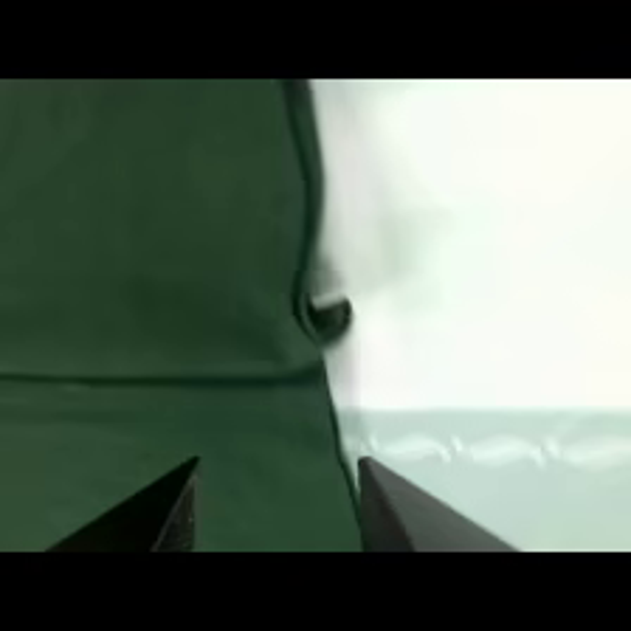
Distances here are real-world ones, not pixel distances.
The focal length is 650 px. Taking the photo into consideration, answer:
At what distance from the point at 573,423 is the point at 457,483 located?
5.8cm

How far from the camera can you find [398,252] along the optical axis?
0.819ft

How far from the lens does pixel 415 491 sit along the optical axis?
16.6cm

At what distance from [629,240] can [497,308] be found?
0.049 m

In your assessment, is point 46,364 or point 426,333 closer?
point 426,333

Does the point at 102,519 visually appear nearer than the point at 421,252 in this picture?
Yes

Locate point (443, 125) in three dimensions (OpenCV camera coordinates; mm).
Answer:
(58, -77, 221)

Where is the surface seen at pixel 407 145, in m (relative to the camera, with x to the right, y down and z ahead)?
(0.047, -0.073, 0.229)

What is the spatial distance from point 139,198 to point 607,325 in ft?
0.640

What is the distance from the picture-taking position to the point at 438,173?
22.9cm

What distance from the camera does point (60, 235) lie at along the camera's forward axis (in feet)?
1.034

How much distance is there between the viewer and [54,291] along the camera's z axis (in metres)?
0.334

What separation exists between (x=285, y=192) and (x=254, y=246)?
0.028 meters

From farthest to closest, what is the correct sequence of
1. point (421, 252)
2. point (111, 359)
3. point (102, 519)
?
point (111, 359), point (421, 252), point (102, 519)

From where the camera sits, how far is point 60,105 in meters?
0.282

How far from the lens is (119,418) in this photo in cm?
35.8

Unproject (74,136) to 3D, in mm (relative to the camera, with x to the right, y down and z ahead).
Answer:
(-88, -95, 286)

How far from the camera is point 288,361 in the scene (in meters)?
0.290

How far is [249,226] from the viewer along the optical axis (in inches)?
10.56

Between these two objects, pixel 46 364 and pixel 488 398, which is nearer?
pixel 488 398

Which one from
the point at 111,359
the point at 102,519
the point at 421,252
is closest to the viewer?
the point at 102,519

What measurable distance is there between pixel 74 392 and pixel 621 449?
272 mm

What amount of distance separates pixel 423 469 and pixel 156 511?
0.554 feet
